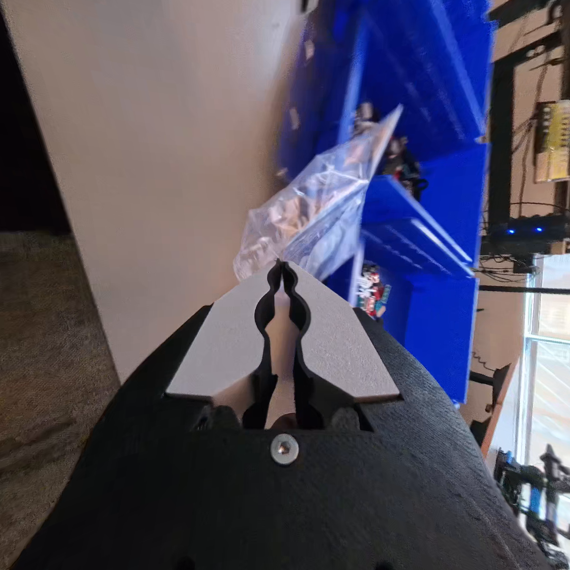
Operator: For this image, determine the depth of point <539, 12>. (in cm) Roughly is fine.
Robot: Point <539, 12> has a depth from the camera of 158 cm.
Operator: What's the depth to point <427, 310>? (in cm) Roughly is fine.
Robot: From the lens, point <427, 310> is about 45 cm away.
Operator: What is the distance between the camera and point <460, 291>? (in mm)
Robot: The depth of point <460, 291> is 423 mm.
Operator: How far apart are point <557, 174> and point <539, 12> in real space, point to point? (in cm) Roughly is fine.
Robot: As the crow flies, point <557, 174> to point <539, 12> is 153 cm.
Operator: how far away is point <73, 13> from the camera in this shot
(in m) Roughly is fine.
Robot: From where the picture was taken, point <73, 13> is about 0.15 m away.
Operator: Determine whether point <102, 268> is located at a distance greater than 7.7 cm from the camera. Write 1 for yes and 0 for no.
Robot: 1
